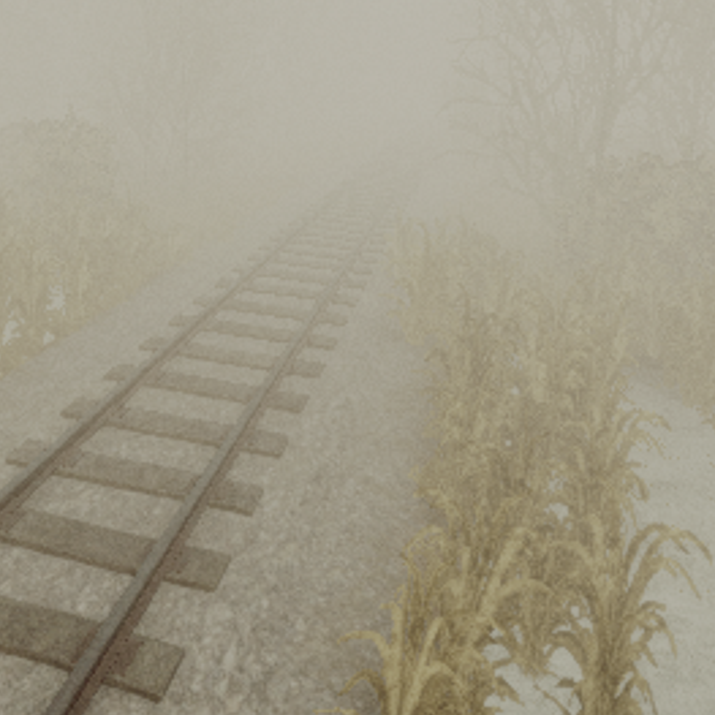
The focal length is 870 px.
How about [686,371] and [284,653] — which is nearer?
[284,653]

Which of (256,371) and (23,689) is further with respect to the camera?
(256,371)

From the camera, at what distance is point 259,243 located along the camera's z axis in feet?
63.1

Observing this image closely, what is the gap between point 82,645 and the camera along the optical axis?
6207 mm

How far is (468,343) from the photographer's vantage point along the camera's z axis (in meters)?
11.9

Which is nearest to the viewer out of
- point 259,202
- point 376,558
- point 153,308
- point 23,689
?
point 23,689

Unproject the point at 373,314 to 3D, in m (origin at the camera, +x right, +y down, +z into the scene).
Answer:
(0.18, -0.81, 15.07)

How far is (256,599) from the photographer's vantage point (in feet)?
23.7

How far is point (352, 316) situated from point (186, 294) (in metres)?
2.86

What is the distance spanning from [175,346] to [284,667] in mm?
5980

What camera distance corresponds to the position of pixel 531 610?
7.81m

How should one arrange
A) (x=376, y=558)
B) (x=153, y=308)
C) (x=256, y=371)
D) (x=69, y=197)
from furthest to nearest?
(x=69, y=197)
(x=153, y=308)
(x=256, y=371)
(x=376, y=558)

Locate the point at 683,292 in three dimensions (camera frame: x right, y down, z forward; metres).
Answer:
(5.30, -1.27, 15.99)

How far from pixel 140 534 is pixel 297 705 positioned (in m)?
2.07

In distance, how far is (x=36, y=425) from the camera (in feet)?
30.6

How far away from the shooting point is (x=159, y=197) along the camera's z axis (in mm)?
25578

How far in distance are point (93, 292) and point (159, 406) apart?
5.89 m

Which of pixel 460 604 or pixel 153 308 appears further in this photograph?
pixel 153 308

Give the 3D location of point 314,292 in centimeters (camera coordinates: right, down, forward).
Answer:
(-84, -120, 1556)

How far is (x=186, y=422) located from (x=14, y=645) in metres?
3.91

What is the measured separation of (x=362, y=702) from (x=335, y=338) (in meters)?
7.13

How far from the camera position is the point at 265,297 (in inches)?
594
